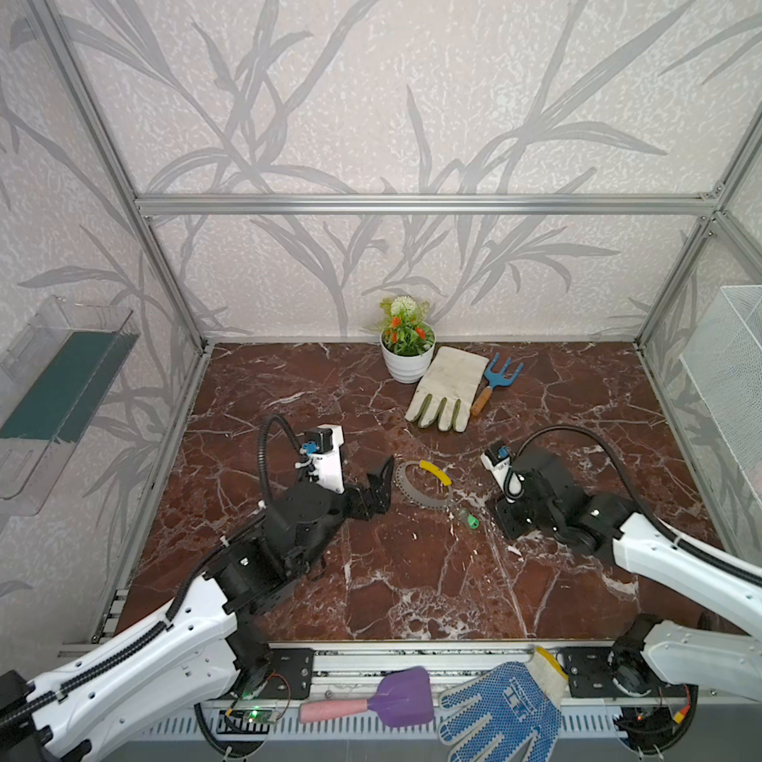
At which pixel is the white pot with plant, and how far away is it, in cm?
(408, 340), 103.4 cm
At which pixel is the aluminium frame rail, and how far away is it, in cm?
(676, 206), 97.9 cm
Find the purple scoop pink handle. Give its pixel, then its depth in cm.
(403, 698), 72.3 cm
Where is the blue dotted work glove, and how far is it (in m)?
(511, 712), 0.714 m
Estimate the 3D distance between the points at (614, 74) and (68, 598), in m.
1.310
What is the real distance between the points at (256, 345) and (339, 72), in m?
0.682
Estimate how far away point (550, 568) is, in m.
0.866
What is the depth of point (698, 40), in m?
0.778
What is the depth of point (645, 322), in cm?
123.9
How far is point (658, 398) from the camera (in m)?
1.157
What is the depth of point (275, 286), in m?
1.155
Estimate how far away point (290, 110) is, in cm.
85.5
